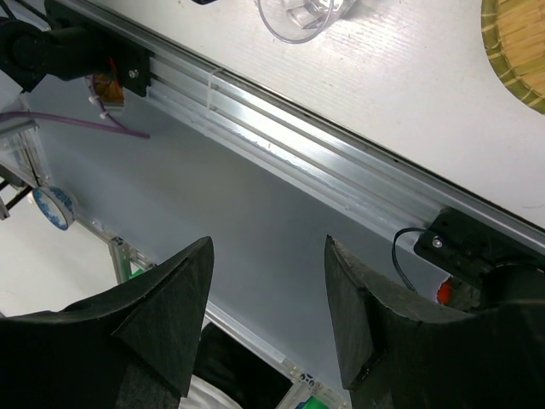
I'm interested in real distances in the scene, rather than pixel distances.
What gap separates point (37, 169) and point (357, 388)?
102.7cm

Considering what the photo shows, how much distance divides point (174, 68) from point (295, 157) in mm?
196

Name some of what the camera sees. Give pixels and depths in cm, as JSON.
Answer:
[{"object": "plate", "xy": [519, 43], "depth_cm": 23.2}, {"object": "rail", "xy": [280, 141], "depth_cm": 40.4}]

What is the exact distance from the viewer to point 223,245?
1.928 feet

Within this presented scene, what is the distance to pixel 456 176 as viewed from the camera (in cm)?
31.9

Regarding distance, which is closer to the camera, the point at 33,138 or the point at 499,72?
the point at 499,72

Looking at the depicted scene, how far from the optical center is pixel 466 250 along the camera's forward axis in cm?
34.6

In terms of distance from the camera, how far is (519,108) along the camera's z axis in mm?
264

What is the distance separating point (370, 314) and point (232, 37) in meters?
0.366

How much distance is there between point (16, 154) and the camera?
0.879m

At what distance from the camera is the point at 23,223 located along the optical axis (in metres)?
2.237

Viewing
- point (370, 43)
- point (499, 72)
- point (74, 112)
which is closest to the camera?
point (499, 72)

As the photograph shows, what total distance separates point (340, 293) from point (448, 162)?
0.856ft

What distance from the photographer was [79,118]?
61.7cm

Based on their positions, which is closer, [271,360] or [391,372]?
[391,372]

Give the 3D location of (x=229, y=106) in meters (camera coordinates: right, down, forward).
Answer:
(-0.062, -0.121, 0.417)

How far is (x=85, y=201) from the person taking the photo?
80.2 centimetres

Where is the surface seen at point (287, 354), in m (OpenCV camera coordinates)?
(0.017, 0.307, 0.673)
